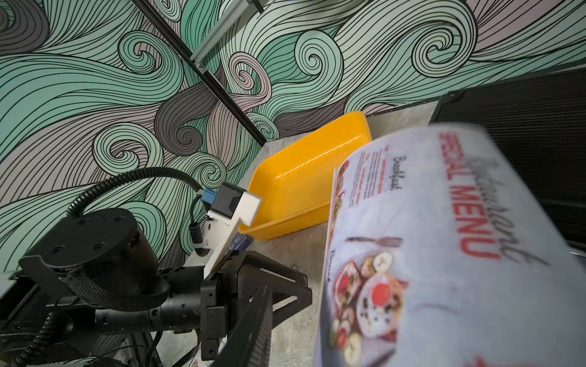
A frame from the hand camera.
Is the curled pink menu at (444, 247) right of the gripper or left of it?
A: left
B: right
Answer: B
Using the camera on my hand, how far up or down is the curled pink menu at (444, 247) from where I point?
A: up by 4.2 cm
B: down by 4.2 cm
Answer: A
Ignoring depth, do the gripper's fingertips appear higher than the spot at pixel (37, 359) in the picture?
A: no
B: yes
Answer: B
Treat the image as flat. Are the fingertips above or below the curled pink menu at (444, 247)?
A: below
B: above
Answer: A
